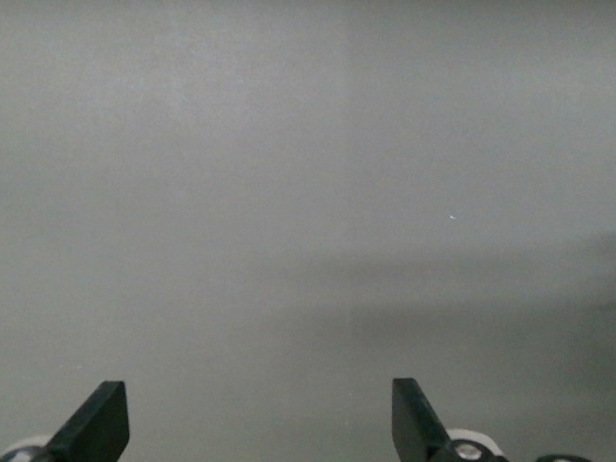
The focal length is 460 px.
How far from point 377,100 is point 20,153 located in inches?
17.93

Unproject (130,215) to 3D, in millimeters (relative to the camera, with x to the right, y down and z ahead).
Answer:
(-230, -21, 581)

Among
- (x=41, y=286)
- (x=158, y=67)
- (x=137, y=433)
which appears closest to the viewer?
(x=158, y=67)

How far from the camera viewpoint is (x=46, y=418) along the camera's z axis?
0.627 meters

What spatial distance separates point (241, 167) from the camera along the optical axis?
576 mm

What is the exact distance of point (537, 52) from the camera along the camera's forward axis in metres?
0.564

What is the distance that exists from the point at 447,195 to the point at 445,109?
107 mm

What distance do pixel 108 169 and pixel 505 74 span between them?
50.9 cm

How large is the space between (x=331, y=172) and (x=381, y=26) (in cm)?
18.5

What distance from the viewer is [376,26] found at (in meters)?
0.552

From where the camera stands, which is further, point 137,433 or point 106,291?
point 137,433

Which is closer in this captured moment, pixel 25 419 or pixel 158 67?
pixel 158 67

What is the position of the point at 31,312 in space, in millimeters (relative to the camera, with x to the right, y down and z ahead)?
(-378, 111, 600)

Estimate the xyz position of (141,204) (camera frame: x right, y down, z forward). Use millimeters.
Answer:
(-216, -34, 580)

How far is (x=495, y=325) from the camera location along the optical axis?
0.626 m

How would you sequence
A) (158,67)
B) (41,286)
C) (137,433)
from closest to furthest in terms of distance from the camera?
(158,67) → (41,286) → (137,433)

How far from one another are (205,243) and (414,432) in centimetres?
49.7

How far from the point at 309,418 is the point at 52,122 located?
0.523m

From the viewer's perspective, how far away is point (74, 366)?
0.616m

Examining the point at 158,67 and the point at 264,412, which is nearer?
the point at 158,67

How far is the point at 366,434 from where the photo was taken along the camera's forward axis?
2.128ft

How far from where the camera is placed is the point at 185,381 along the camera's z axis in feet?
2.051

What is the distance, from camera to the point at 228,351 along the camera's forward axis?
61.9 cm
